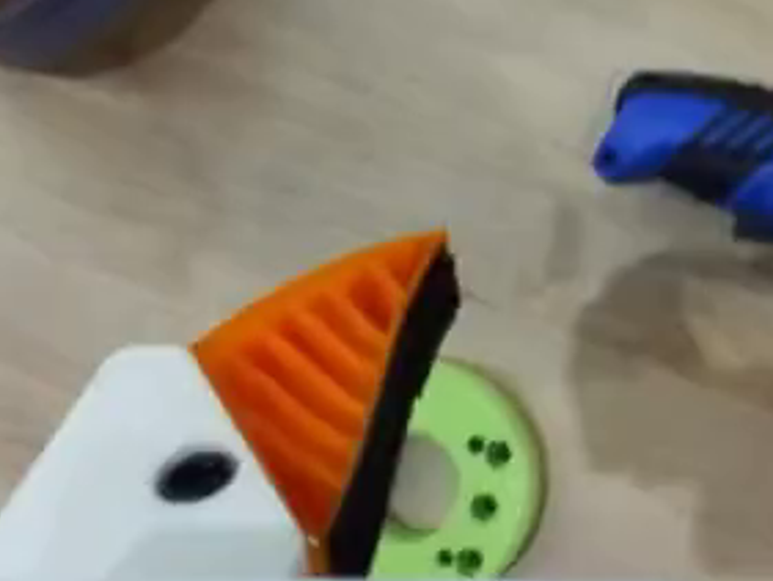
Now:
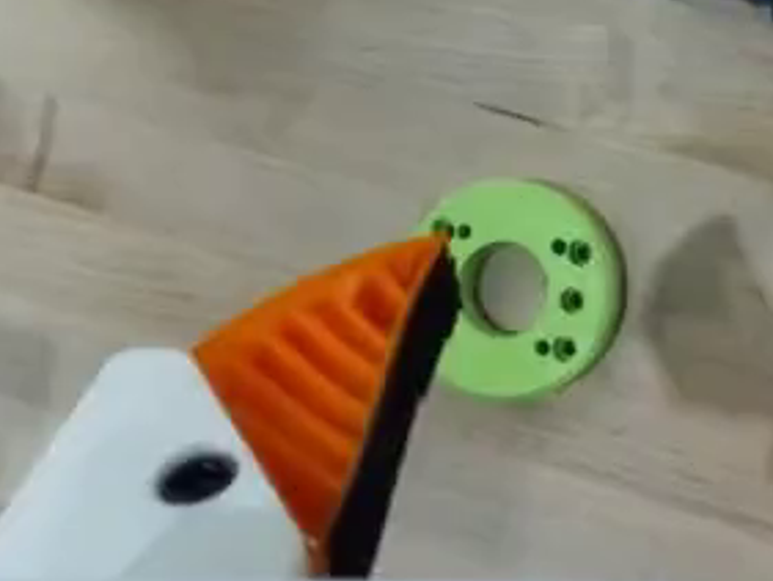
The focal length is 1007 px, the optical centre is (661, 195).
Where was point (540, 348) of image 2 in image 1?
[443, 558]
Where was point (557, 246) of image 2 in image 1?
[473, 443]
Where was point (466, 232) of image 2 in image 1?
hidden
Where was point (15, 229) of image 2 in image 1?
out of view
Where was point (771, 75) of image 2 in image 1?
[727, 278]
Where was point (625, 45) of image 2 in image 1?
[572, 224]
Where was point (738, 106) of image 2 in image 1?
[688, 307]
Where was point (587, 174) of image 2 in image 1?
[513, 362]
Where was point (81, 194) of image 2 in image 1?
out of view
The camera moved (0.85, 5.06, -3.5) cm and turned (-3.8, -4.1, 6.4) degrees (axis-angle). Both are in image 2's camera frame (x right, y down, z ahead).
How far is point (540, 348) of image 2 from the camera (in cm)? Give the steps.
Match in image 1: (443, 558)
Lens distortion: small
Corrected for the turn = (443, 558) rotated by (3.8, 4.1, -6.4) degrees = (558, 498)
Shift in y = 498 - 348 = 150 px
Pixels from centre = 498 - 195 = 303 px
Depth = (focal length · move down - pixels from centre · move ahead) / shift = (1007 · 5.06 - 303 · (-3.5)) / 150 = (5095.42 - (-1060.5)) / 150 = 6155.92 / 150 = 41.0 cm
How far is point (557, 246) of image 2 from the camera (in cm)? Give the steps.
Match in image 1: (473, 443)
Lens distortion: small
Corrected for the turn = (473, 443) rotated by (3.8, 4.1, -6.4) degrees = (573, 386)
Shift in y = 386 - 246 = 140 px
Pixels from centre = 386 - 195 = 191 px
Depth = (focal length · move down - pixels from centre · move ahead) / shift = (1007 · 5.06 - 191 · (-3.5)) / 140 = (5095.42 - (-668.5)) / 140 = 5763.92 / 140 = 41.2 cm
